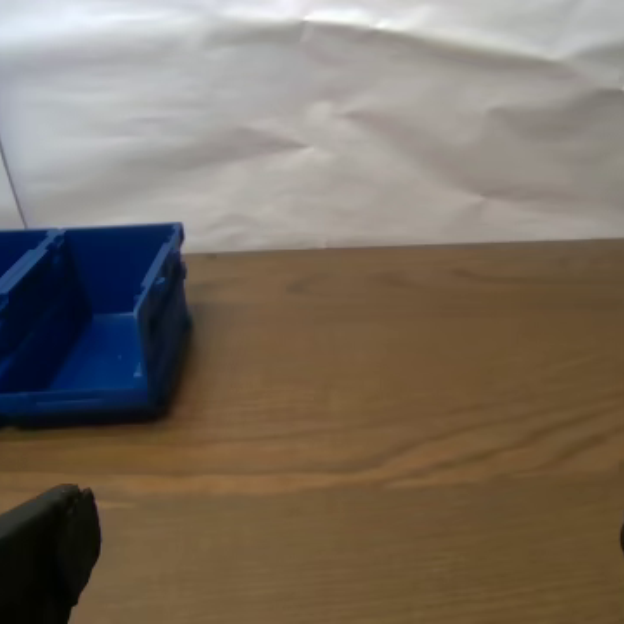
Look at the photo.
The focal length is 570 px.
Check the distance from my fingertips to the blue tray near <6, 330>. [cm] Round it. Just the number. 34
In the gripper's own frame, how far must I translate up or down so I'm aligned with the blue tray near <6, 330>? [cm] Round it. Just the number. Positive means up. -10
